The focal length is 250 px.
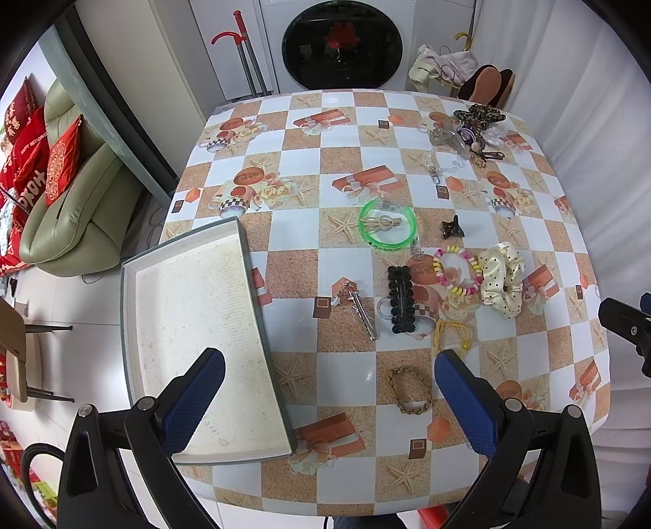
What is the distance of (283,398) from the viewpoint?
262mm

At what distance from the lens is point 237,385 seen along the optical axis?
0.263 meters

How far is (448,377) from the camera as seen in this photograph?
0.304 ft

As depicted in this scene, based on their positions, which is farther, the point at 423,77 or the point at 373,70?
the point at 373,70

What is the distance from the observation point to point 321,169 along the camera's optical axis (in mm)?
367

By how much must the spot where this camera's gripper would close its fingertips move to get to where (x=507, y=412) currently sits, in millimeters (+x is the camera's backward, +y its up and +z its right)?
(72, -9, 59)

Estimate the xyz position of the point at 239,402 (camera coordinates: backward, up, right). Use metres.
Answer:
(-0.257, -0.146, -0.105)

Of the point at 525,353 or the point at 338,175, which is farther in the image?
the point at 338,175

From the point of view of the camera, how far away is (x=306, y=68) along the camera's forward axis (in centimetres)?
77.8

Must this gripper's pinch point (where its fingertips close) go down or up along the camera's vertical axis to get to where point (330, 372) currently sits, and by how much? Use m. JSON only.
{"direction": "down", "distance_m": 0.071}

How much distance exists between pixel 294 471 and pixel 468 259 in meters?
0.347

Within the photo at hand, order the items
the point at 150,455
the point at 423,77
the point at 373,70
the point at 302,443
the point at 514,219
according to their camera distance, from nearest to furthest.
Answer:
1. the point at 150,455
2. the point at 302,443
3. the point at 514,219
4. the point at 423,77
5. the point at 373,70

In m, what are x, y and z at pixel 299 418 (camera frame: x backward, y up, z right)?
(-0.253, -0.160, -0.033)

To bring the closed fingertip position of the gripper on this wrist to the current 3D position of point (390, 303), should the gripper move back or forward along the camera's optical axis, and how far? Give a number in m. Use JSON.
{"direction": "forward", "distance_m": 0.154}

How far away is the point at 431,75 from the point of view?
62.9cm

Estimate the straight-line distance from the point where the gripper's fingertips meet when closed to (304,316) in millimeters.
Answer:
166

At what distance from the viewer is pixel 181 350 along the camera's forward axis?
0.278 m

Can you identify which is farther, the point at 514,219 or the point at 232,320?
the point at 514,219

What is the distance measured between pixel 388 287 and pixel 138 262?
365 millimetres

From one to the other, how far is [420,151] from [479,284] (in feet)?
0.799

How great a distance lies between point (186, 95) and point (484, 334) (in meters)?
1.047

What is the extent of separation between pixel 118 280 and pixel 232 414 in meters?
1.206

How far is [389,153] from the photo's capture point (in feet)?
1.226

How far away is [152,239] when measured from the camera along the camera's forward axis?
3.345ft

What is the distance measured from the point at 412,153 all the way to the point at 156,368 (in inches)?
20.38

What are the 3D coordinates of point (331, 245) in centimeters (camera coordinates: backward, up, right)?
(-32.2, 4.3, 0.4)

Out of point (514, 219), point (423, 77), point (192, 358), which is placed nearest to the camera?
point (192, 358)
